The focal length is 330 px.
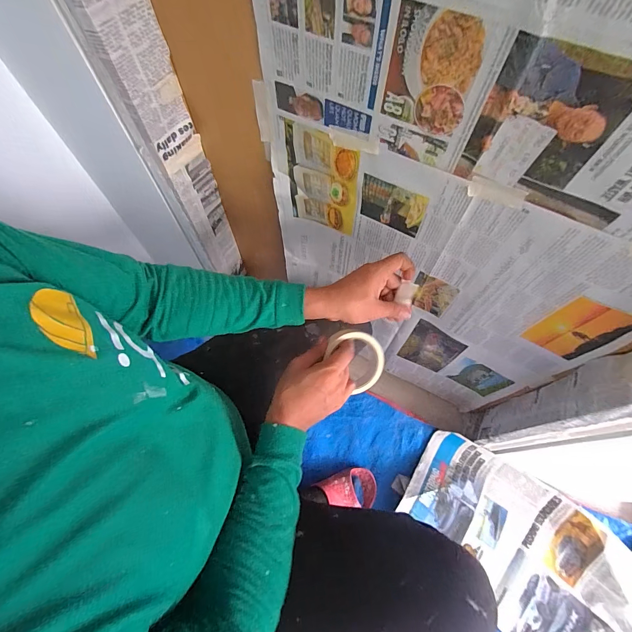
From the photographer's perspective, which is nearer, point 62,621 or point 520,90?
point 62,621

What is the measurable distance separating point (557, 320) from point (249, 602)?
497mm

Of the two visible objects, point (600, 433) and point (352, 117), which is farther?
point (600, 433)

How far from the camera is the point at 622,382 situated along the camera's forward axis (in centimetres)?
40.6

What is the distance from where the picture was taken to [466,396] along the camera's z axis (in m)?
0.798

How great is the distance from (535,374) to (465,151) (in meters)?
0.434

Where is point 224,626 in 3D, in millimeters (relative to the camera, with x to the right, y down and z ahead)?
(-84, 286, 304)

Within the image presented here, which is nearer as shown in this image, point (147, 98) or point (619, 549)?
point (147, 98)

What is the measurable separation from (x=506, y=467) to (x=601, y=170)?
0.735 metres

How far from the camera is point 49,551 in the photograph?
18.3cm

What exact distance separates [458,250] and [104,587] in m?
0.475

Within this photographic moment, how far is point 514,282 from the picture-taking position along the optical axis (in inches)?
17.14

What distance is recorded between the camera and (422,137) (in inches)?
13.40

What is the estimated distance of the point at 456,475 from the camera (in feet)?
2.596

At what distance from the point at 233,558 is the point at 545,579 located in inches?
29.90

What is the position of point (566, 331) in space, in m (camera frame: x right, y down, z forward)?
(0.345, 0.022, 0.455)

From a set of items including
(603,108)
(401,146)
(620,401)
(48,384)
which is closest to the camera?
(48,384)

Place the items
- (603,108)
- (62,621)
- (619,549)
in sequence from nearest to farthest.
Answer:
(62,621)
(603,108)
(619,549)

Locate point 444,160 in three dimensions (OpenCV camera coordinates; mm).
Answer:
(136, -164, 349)

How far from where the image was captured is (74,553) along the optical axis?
19.3 centimetres

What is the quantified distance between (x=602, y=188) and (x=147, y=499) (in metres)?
0.462

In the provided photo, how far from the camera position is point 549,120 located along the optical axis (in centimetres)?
27.3

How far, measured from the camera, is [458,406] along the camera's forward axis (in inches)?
33.10
